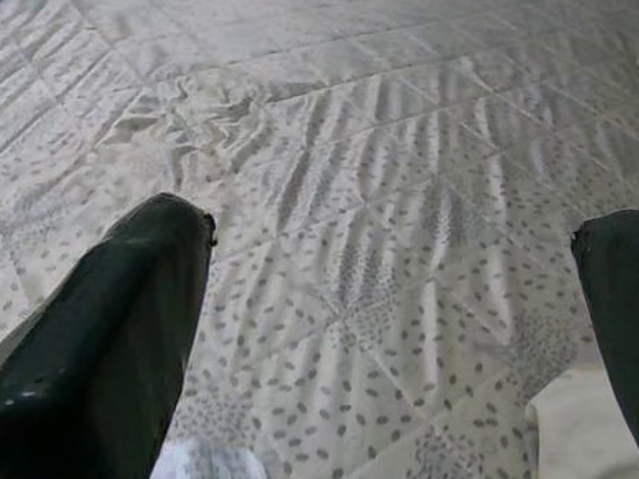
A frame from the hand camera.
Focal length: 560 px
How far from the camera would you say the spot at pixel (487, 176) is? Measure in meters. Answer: 0.594 m.
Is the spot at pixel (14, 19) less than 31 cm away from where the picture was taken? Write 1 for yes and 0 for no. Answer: 0
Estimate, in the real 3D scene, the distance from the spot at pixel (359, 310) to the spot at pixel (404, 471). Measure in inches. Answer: 5.1 in.
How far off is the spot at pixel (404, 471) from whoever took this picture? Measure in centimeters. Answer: 37.7 cm.
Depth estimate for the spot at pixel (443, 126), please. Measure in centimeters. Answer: 64.7 cm.
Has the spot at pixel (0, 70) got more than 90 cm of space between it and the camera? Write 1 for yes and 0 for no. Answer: 0
